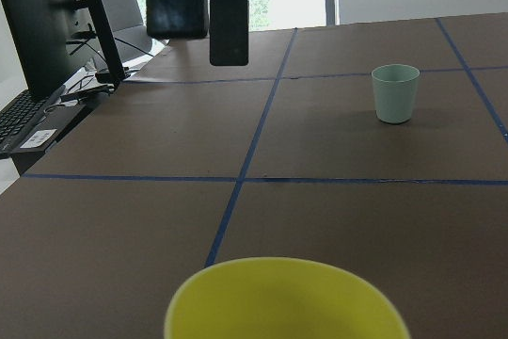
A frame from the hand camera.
Length of the green cup at (394, 80) (longest side)?
10.7 cm
Which is nearest the camera out of the keyboard at (18, 118) and the green cup at (394, 80)?
The green cup
